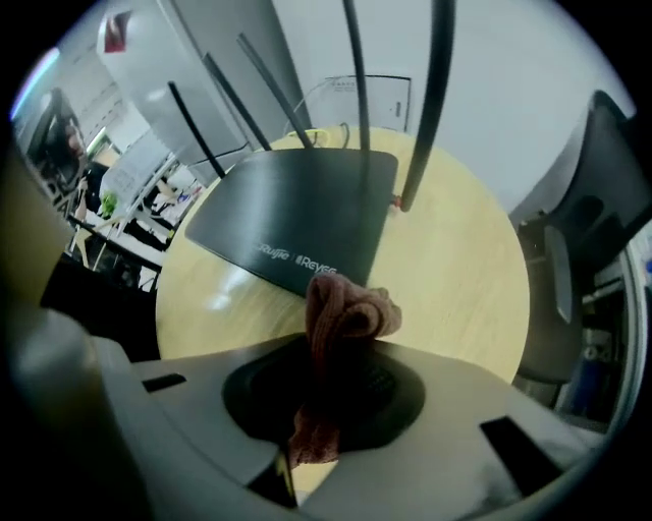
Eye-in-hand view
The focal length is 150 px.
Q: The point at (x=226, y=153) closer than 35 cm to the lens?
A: No
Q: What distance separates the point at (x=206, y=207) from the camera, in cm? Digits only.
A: 16.9
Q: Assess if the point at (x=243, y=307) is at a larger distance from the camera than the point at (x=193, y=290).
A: No
